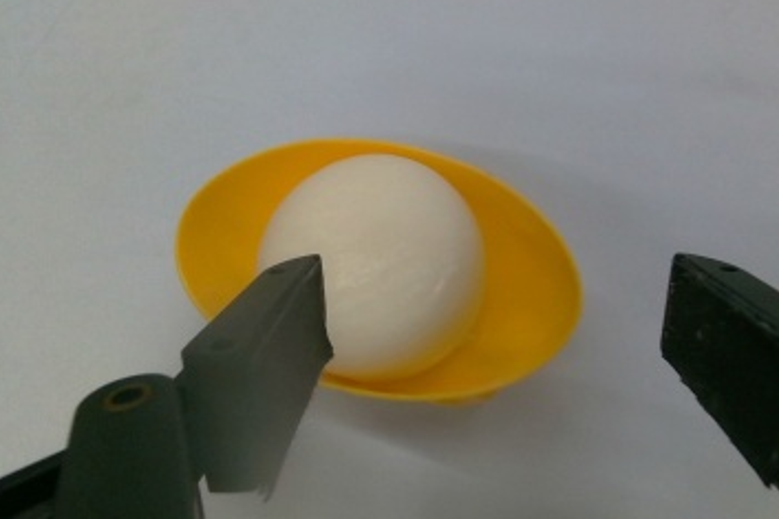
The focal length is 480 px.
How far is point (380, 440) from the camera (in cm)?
17.6
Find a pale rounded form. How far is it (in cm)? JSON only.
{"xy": [376, 215], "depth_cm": 13.9}
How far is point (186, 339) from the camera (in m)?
0.202
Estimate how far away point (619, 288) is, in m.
0.181
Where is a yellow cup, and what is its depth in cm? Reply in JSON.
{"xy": [210, 237], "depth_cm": 16.2}
